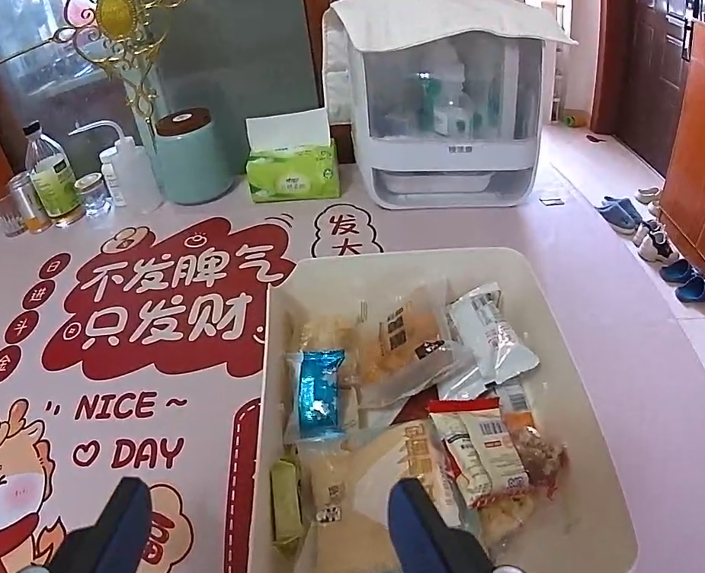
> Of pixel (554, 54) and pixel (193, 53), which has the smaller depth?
pixel (193, 53)
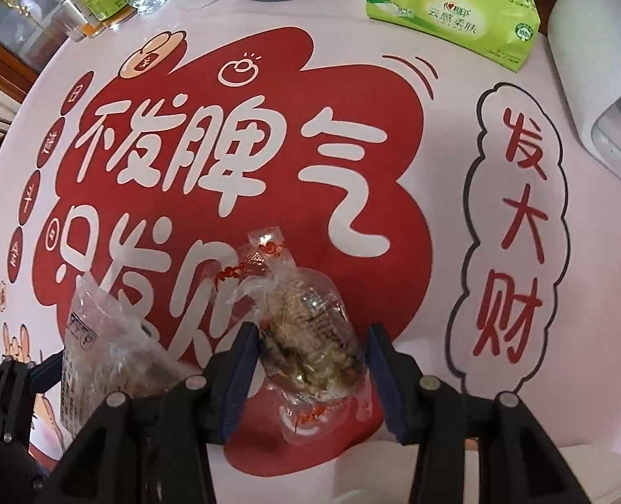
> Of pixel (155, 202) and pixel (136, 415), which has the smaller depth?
pixel (136, 415)
